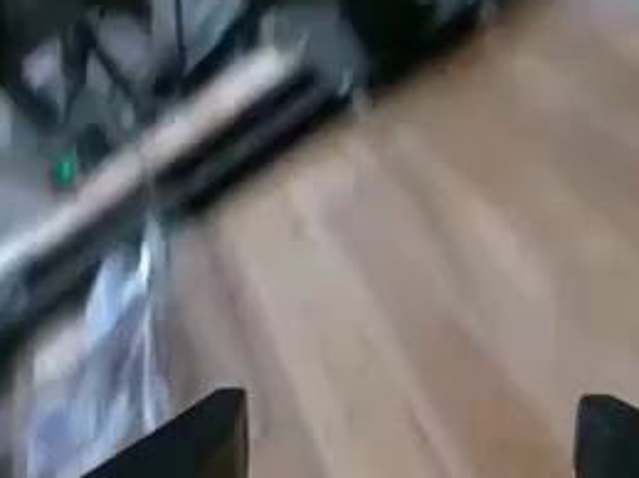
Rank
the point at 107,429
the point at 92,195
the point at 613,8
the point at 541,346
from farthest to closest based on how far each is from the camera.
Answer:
the point at 92,195 → the point at 613,8 → the point at 107,429 → the point at 541,346

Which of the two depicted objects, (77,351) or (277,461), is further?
(77,351)

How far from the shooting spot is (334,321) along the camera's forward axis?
0.429 m

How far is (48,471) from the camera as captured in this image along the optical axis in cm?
42.3

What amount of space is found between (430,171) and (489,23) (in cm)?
15.2

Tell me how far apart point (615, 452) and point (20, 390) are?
19.33 inches

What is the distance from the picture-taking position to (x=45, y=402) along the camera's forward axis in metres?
0.464

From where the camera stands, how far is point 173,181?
0.615 m

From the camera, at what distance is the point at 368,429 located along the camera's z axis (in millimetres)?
363

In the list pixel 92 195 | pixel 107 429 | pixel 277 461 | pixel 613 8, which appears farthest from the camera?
pixel 92 195

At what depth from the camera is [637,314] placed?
328mm

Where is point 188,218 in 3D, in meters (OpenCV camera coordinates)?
(-0.093, -0.014, 0.585)

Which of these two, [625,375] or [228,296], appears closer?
[625,375]

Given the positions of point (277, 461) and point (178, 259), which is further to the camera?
point (178, 259)

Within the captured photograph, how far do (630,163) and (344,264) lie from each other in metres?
0.164

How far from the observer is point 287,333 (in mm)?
444

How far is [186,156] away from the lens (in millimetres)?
639

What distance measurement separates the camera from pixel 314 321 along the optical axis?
439 mm

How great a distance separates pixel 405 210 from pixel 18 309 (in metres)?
0.308

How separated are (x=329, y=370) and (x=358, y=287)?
2.18 inches

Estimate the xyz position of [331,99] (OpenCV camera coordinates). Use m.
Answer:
(0.010, -0.100, 0.587)

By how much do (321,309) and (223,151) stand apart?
212 mm

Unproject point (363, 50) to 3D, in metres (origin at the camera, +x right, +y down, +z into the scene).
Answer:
(0.032, -0.132, 0.575)
